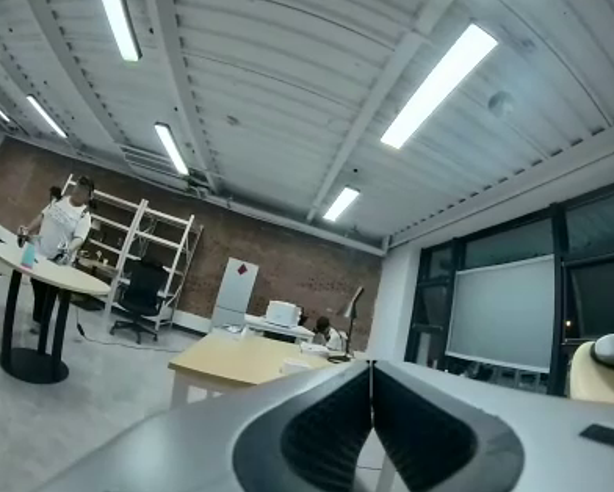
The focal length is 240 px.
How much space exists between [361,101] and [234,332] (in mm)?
2147

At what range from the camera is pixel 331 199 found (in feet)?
13.345

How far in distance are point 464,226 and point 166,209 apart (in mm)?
5526

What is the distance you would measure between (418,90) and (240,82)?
5.850ft

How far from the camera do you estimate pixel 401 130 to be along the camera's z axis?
1693 millimetres

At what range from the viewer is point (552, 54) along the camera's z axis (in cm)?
74.7

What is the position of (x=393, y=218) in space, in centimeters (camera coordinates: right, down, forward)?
(155.1, -50.4, 402.8)

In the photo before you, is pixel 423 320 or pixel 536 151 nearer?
pixel 536 151

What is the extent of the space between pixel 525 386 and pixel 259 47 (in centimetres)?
424.6

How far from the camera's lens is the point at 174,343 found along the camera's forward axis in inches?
134.49

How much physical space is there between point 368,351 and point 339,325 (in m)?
0.860

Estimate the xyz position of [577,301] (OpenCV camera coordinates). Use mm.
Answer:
(2623, 594, 1348)

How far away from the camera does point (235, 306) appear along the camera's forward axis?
13.133 ft

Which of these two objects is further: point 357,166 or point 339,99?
point 357,166

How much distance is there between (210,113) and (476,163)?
3.254m

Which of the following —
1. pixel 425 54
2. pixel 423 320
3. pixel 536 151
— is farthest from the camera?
pixel 423 320

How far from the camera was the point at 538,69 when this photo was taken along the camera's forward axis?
2.967 feet

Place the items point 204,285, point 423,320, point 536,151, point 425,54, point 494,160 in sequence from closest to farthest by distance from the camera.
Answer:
point 425,54
point 536,151
point 494,160
point 423,320
point 204,285

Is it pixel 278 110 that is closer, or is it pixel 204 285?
pixel 278 110

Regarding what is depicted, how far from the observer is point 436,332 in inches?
129.72

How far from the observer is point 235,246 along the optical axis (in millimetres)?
4842

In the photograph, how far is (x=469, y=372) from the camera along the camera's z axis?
95.36 inches

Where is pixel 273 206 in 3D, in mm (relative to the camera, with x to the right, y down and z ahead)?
(-729, -847, 5103)
